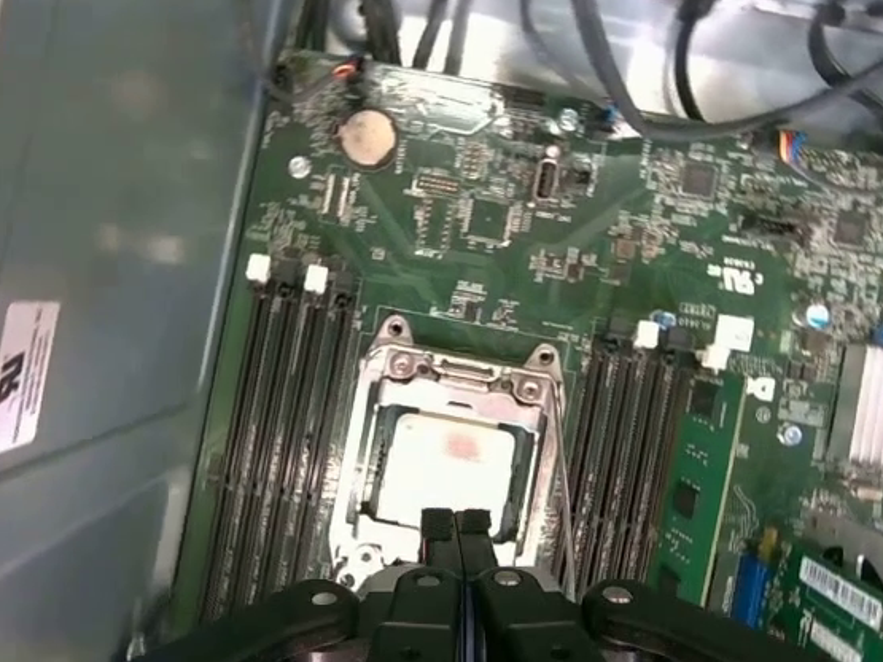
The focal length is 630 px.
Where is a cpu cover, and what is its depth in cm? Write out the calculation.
Location: (455, 379)
Edge pixels: (346, 445), (553, 482)
Size in pixels = sqrt((553 - 346)^2 + (482 - 445)^2) = 210 px
Real size: about 7.6 cm
Depth = focal length * real size / size in pixels = 630 * 7.6 / 210 = 22.8 cm
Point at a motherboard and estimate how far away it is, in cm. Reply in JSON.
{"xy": [583, 221], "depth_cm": 23.2}
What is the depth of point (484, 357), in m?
0.23
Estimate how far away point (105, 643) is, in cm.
19.3
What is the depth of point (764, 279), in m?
0.23
